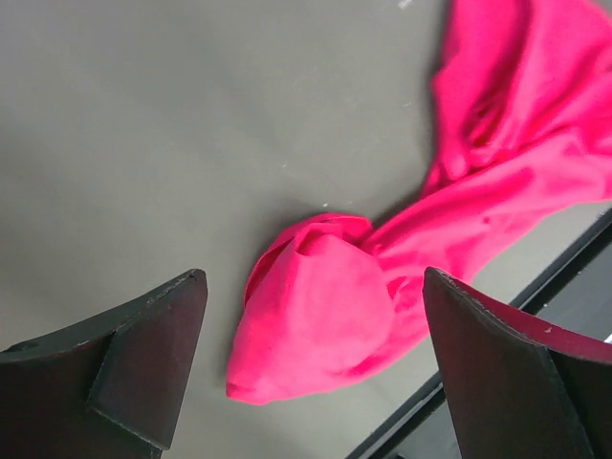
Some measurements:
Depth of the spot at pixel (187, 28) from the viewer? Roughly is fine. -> Looks like 23 centimeters.
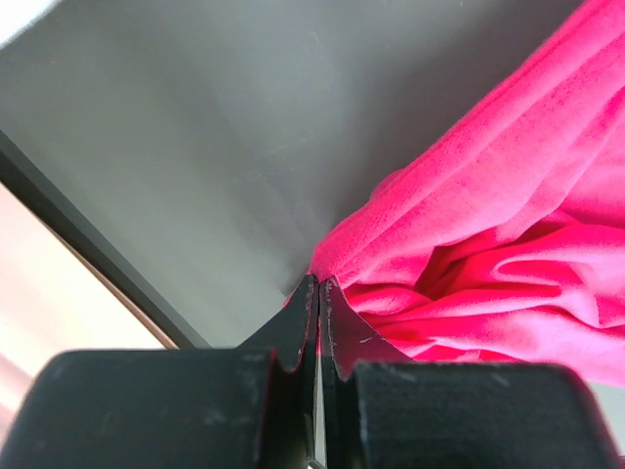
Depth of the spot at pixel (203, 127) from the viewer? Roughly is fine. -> Looks like 19 centimeters.
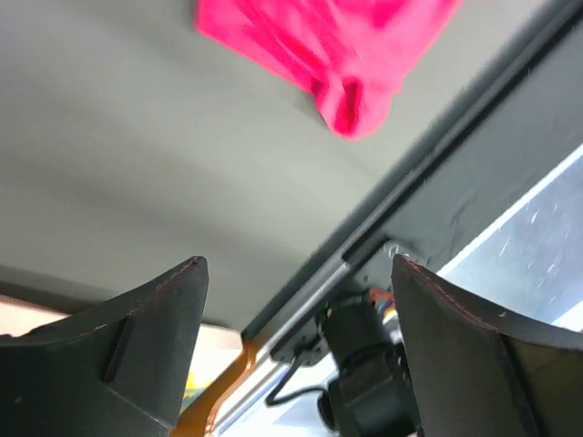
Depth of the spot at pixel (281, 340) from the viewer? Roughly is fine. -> Looks like 40 centimeters.
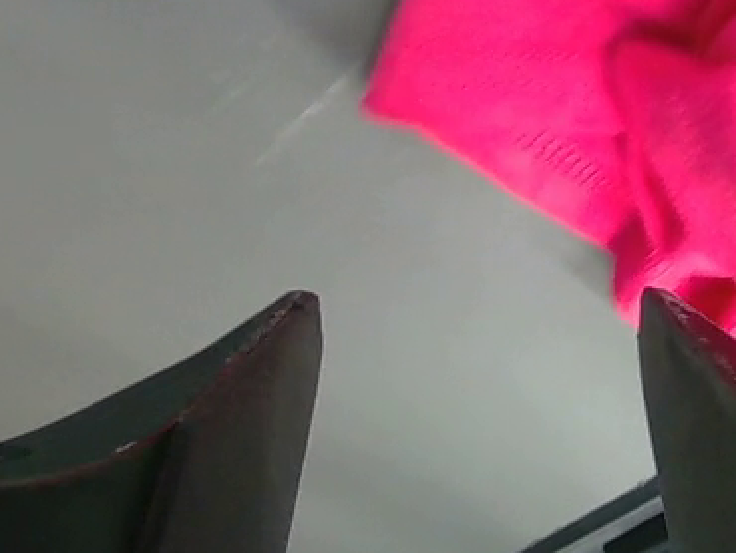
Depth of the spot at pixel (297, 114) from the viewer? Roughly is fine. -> Looks like 19 centimeters.
